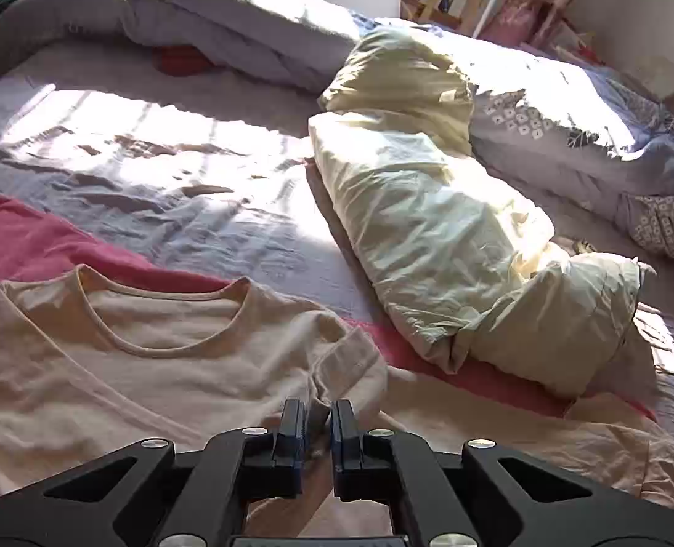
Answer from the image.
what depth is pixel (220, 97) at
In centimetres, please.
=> Approximately 77.1 cm.
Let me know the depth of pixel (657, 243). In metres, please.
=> Approximately 0.960 m.
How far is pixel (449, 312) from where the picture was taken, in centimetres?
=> Approximately 49.6 cm.
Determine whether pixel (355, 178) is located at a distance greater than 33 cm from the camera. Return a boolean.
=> True
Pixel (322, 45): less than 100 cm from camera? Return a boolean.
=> True
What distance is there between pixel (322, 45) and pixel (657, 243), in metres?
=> Approximately 0.916 m.
